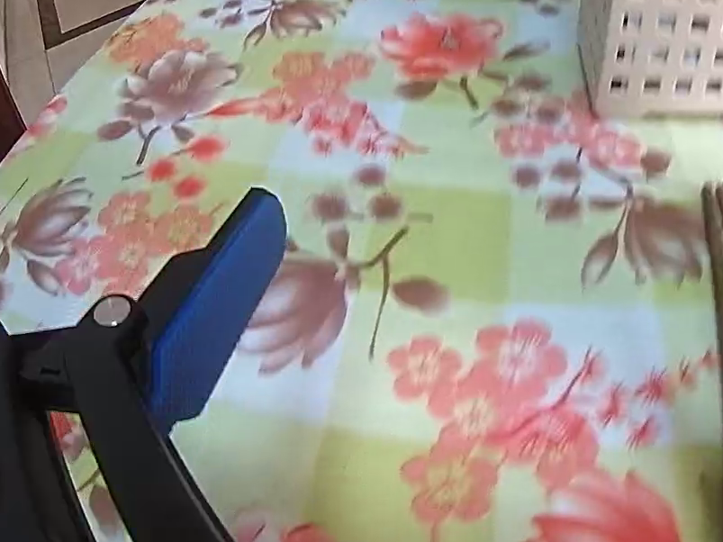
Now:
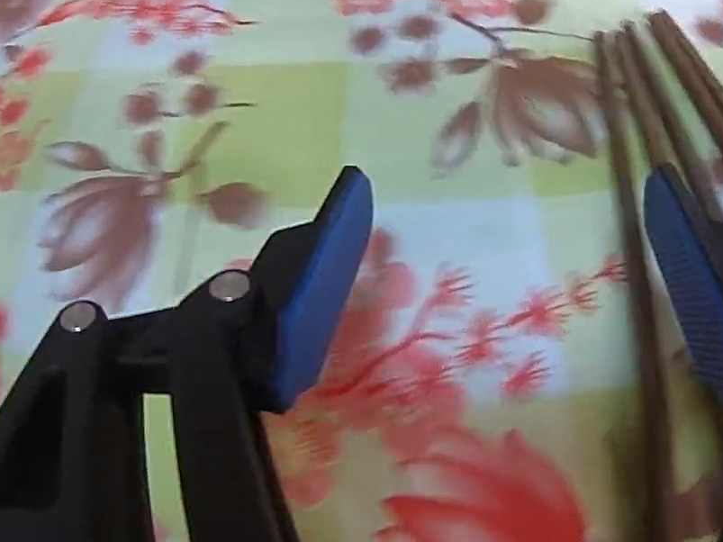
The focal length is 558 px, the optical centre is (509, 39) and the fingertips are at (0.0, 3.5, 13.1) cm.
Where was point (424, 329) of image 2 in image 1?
[573, 394]
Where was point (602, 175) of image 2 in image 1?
[705, 293]
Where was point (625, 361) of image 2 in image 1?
[716, 424]
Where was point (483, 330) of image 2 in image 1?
[615, 397]
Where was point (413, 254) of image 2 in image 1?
[566, 340]
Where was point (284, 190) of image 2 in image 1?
[461, 286]
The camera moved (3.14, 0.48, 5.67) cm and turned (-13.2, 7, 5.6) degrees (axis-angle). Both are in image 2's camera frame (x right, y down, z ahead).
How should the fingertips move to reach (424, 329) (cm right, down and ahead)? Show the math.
In image 1: (573, 394)
Lens distortion: too large to triangulate
Depth by eye ≈ 12.6 cm
Right of the camera ≈ -2.1 cm
Down from the camera ≈ 7.3 cm
Offset = (right, down, depth) − fingertips = (-2.1, 7.3, 12.6) − (0.0, 3.5, 13.1) = (-2.1, 3.8, -0.5) cm
Between the fingers? no
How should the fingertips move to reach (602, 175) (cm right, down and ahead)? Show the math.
In image 1: (705, 293)
Lens distortion: too large to triangulate
Depth by eye ≈ 16.3 cm
Right of the camera ≈ 2.8 cm
Down from the camera ≈ 4.1 cm
Offset = (right, down, depth) − fingertips = (2.8, 4.1, 16.3) − (0.0, 3.5, 13.1) = (2.8, 0.6, 3.2) cm
Between the fingers? no
